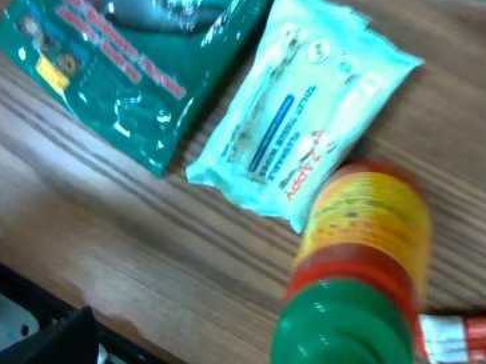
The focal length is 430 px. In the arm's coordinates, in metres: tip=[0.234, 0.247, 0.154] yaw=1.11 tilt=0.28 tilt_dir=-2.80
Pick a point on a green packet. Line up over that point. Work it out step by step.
Green packet: at (131, 16)
Going straight down, the gripper lands at: (348, 209)
Error right in the image ≈ -0.136 m
Error up in the image ≈ 0.088 m
Image right, in the arm's axes = (cos(yaw), sin(yaw)) = (cos(1.11), sin(1.11)) = (0.445, 0.896)
Image up, in the arm's axes = (-sin(yaw), cos(yaw)) = (-0.896, 0.445)
Move = error right · image right + error up · image up = -0.136 · (0.445, 0.896) + 0.088 · (-0.896, 0.445) = (-0.139, -0.083) m
Goal = tip + move = (0.234, 0.247) + (-0.139, -0.083) = (0.095, 0.164) m
Distance to move = √((-0.139)² + (-0.083)²) = 0.162 m
Lined up to begin with (within 0.02 m)? 0.162 ≥ 0.02, so no
